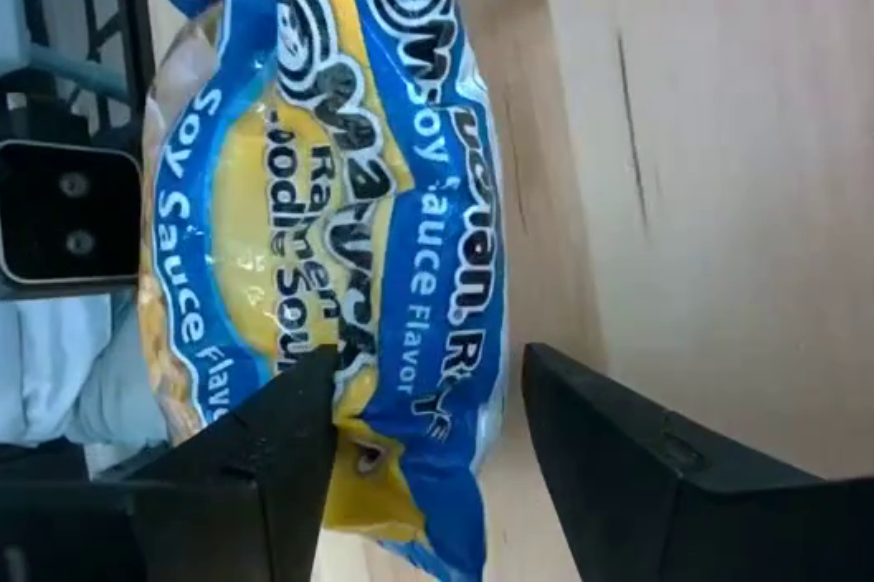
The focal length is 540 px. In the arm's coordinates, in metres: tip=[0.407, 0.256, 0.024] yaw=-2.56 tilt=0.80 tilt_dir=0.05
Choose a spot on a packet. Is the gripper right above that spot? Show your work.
Packet: pixel (324, 220)
Going straight down, the gripper lands at: (447, 375)
Gap right in the image ≈ -0.010 m
Gap up in the image ≈ 0.029 m
Image right, in the arm's axes = (cos(yaw), sin(yaw)) = (cos(-2.56), sin(-2.56)) = (-0.836, -0.549)
Image up, in the arm's axes = (-sin(yaw), cos(yaw)) = (0.549, -0.836)
Move = gap right * image right + gap up * image up = -0.010 * (-0.836, -0.549) + 0.029 * (0.549, -0.836) = (0.024, -0.019) m
New position = tip + move = (0.407, 0.256) + (0.024, -0.019) = (0.431, 0.237) m
Distance to move = sqrt(0.024^2 + (-0.019)^2) = 0.031 m
Lined up (within 0.02 m)? 0.031 >= 0.02, so no
